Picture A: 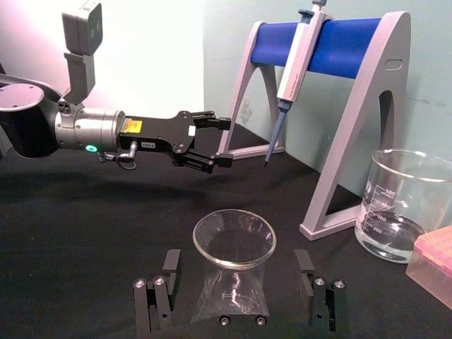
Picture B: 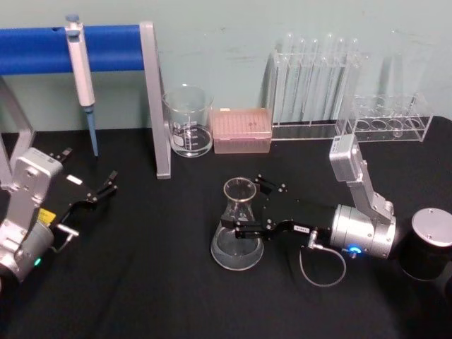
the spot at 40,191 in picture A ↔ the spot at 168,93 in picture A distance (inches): 26
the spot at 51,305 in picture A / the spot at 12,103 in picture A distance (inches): 9
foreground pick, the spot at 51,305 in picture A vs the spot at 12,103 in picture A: spot at 51,305 in picture A
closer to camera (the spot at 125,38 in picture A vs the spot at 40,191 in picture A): spot at 40,191 in picture A
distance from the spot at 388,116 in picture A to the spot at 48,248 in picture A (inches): 18
